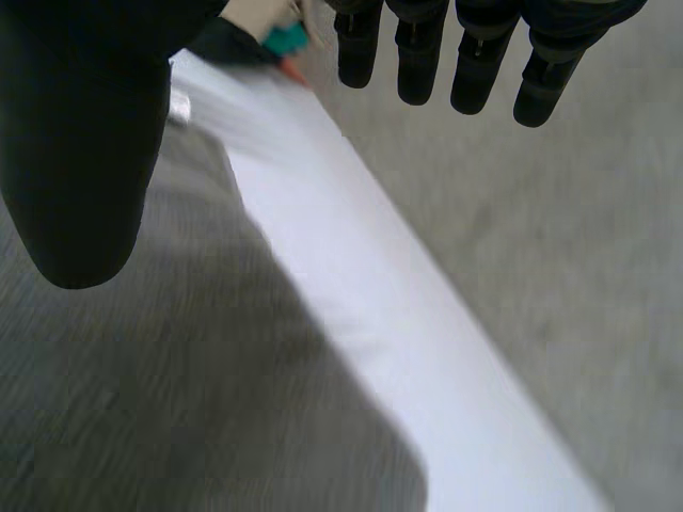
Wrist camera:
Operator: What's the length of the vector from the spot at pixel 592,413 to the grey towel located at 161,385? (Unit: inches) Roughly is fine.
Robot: They're about 22 inches apart.
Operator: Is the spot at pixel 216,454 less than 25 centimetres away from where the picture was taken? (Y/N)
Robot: Y
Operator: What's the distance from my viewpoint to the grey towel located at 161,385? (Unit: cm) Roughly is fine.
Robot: Approximately 20 centimetres.
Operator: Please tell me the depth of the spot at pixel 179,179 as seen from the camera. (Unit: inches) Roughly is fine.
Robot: About 12 inches.
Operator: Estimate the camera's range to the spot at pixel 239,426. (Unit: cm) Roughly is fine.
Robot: The camera is 21 centimetres from the spot at pixel 239,426.
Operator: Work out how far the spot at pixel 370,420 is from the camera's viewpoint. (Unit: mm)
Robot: Roughly 291 millimetres from the viewpoint.
